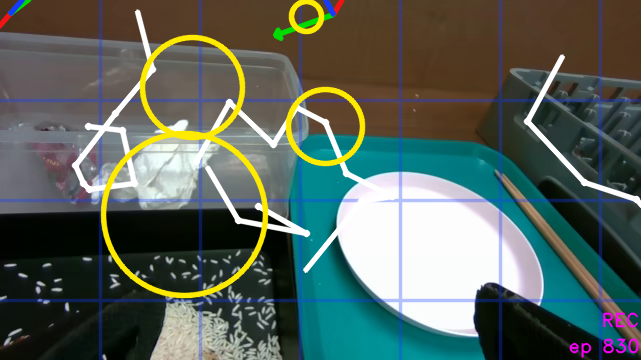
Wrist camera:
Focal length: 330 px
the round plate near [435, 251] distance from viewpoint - 0.313 meters
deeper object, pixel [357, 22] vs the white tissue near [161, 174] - pixel [357, 22]
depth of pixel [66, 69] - 0.344 meters
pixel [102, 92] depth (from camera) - 0.367 meters
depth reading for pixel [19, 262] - 0.245 meters
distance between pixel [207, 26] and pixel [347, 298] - 0.485 meters
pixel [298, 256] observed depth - 0.276 meters
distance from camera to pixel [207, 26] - 0.529 meters
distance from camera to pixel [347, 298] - 0.264 meters
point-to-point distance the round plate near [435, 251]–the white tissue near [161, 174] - 0.254 meters
